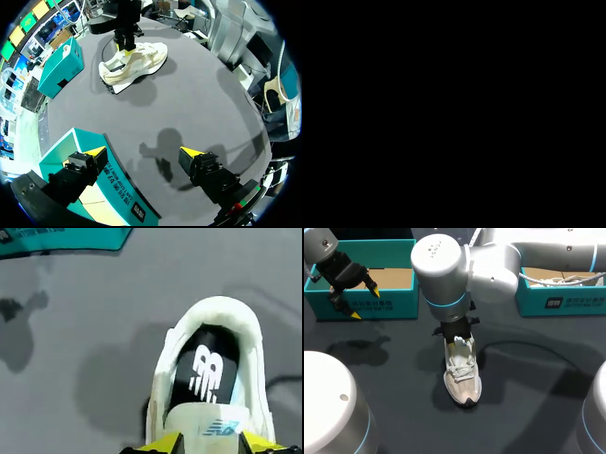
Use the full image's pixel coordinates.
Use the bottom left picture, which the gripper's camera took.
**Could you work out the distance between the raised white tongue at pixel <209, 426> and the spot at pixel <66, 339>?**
0.215 m

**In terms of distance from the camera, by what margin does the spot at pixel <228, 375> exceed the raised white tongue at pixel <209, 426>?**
0.059 m

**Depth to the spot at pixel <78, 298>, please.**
0.264 m

